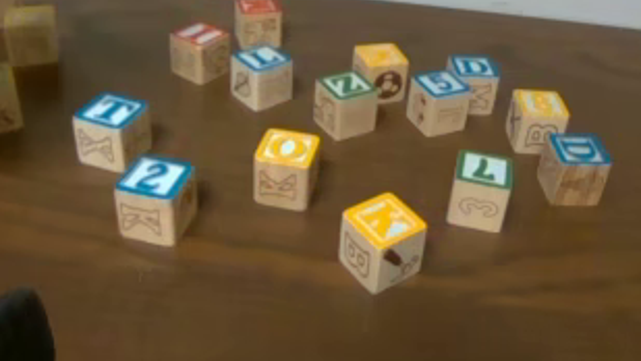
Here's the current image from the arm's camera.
Before I do anything, I need to know how wide the block located at <382, 231> is. Give it in inches.
approximately 1.8 inches
